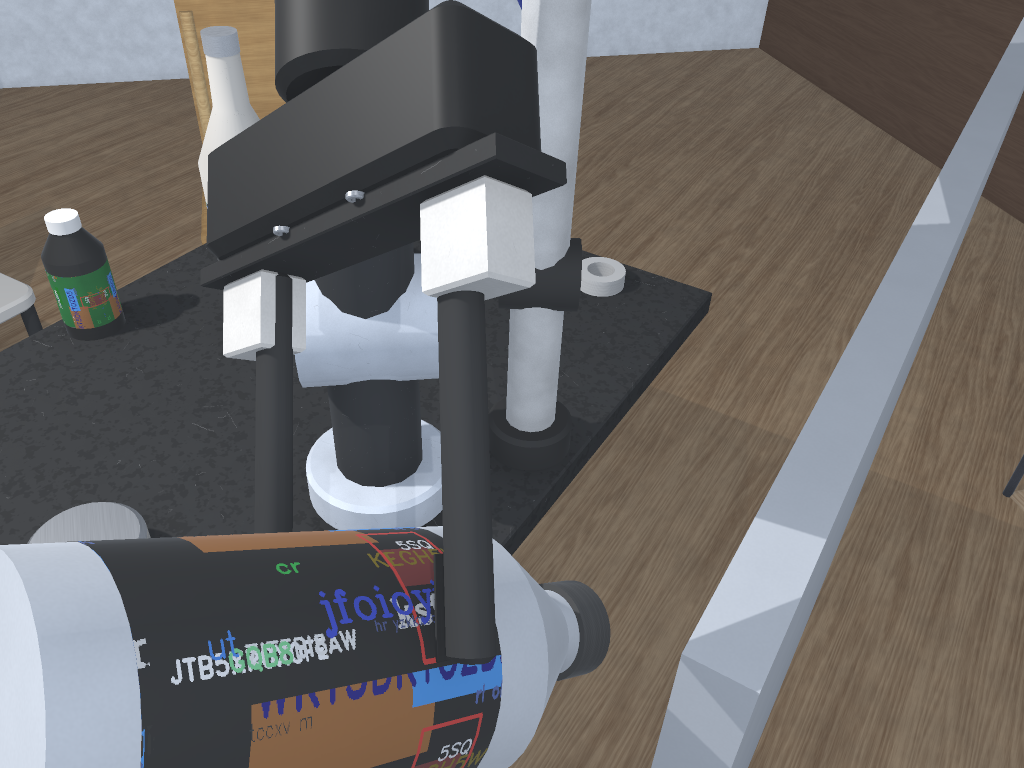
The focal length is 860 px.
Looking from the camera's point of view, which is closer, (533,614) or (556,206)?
(533,614)

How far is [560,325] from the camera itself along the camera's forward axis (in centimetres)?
68.6

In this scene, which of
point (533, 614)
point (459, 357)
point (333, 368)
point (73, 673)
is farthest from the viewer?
point (333, 368)

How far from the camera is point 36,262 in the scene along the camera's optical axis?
2.59 m

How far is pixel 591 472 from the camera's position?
6.446ft

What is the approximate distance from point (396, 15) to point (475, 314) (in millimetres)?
90

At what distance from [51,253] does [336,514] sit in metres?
0.41

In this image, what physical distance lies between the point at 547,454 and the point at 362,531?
52.8 cm

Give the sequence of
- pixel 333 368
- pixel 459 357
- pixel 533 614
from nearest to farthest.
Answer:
pixel 459 357 < pixel 533 614 < pixel 333 368

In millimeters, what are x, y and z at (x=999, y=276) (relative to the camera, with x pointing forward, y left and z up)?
(2721, -1544, 341)

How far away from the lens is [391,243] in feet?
0.78

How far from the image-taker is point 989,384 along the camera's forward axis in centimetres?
227.6

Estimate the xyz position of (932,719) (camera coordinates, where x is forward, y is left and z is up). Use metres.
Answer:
(1.509, -0.739, -0.590)

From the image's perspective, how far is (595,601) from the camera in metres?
0.27

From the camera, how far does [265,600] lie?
0.17 m

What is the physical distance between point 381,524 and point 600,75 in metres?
3.77

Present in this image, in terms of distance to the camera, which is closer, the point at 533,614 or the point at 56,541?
the point at 533,614

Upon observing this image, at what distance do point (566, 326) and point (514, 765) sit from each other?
849mm

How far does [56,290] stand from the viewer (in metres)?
0.85

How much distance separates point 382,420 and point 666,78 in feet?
12.52

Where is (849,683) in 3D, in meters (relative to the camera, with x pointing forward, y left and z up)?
(1.559, -0.613, -0.544)

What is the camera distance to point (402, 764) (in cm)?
18.8

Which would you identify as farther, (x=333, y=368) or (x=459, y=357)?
(x=333, y=368)
